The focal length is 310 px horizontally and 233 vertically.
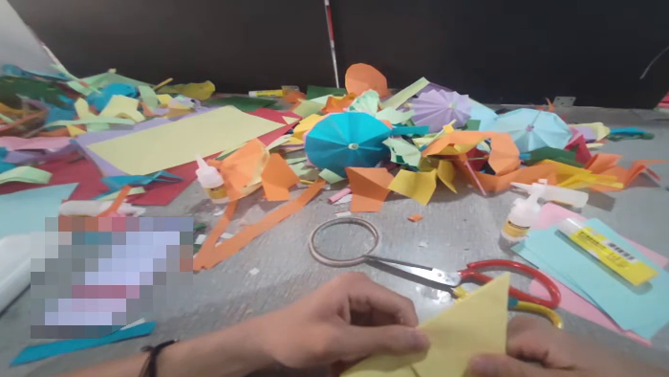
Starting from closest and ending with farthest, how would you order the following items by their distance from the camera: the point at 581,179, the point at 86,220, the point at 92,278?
the point at 92,278
the point at 581,179
the point at 86,220

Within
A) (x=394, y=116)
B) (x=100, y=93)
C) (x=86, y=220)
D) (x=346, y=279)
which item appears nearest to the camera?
(x=346, y=279)

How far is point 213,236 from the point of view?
0.428m

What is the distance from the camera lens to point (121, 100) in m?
0.747

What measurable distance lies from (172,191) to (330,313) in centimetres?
40.3

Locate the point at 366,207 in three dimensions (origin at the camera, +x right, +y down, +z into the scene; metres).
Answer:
(0.047, 0.035, 0.442)

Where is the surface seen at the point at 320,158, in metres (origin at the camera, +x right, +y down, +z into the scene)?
(-0.018, -0.062, 0.477)

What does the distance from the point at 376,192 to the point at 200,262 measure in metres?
0.243

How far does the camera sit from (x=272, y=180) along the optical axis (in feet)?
1.503

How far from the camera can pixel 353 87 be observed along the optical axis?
684mm

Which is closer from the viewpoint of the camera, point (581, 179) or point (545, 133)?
point (581, 179)

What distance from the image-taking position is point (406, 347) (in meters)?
0.211

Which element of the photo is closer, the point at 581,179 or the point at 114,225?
the point at 581,179

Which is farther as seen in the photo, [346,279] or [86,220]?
[86,220]

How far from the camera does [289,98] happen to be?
795 millimetres

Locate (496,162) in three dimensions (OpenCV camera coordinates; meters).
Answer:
(0.232, -0.049, 0.411)

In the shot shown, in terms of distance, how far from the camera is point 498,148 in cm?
41.8

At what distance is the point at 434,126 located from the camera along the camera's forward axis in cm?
53.8

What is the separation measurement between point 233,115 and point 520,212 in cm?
65.3

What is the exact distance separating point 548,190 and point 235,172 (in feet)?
1.446

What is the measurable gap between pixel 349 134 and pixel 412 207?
0.565ft

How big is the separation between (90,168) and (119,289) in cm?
35.1

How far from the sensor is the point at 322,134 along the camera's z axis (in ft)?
1.527
